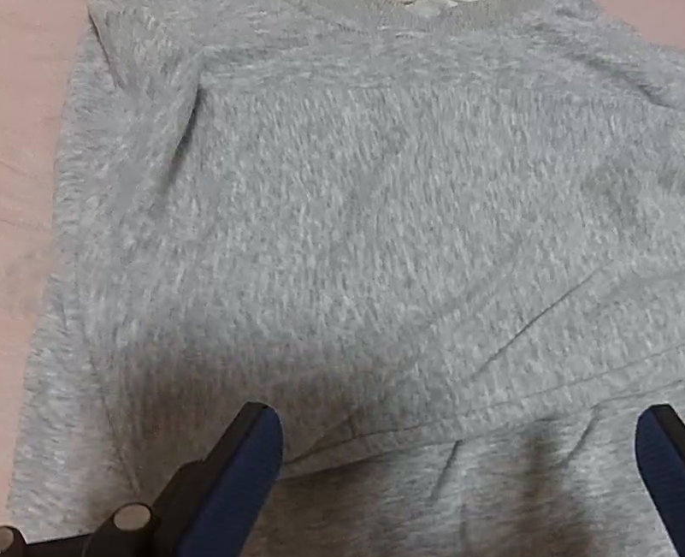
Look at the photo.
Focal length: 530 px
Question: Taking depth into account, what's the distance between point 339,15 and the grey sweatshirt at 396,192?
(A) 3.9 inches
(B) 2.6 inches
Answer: (A) 3.9 inches

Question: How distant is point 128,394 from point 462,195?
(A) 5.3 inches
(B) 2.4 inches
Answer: (A) 5.3 inches

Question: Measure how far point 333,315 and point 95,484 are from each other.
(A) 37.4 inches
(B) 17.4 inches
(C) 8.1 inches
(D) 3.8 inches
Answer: (D) 3.8 inches

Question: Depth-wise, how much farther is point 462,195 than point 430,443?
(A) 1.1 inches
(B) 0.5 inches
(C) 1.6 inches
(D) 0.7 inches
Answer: (C) 1.6 inches

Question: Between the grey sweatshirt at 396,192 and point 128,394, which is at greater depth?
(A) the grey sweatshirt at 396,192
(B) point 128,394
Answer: (A) the grey sweatshirt at 396,192

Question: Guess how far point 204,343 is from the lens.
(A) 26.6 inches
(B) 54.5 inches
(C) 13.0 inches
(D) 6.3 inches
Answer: (D) 6.3 inches

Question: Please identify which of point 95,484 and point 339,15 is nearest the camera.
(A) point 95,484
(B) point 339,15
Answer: (A) point 95,484

